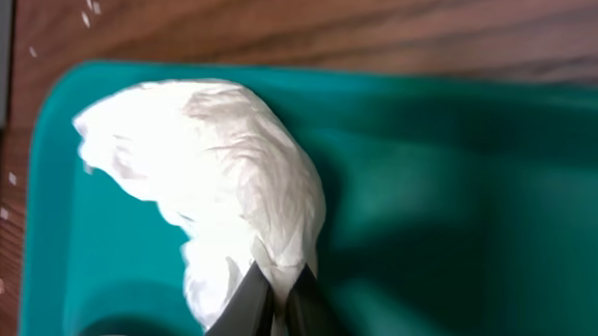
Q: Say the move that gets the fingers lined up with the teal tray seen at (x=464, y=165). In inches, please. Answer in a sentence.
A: It needs 2.0 inches to the right and 1.1 inches up.
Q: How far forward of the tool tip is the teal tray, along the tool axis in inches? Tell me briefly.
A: 0.4 inches along the approach axis.
